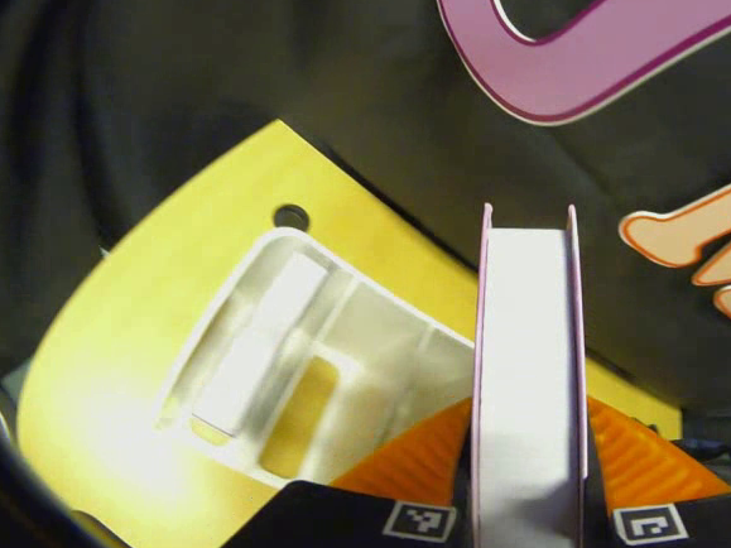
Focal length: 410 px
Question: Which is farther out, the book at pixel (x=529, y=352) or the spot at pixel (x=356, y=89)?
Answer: The spot at pixel (x=356, y=89).

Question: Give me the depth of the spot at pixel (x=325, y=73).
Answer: 43.5 cm.

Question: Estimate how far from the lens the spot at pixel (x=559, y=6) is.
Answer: 22.5 cm.

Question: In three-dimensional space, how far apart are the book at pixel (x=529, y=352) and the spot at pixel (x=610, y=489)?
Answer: 5.5 cm.

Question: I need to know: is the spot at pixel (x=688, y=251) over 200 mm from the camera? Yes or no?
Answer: Yes.

